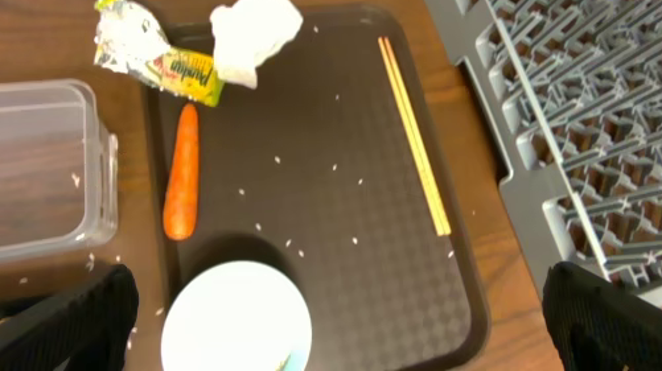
The fingertips lie closer to one of the white tissue at (x=254, y=27) and the carrot: the carrot.
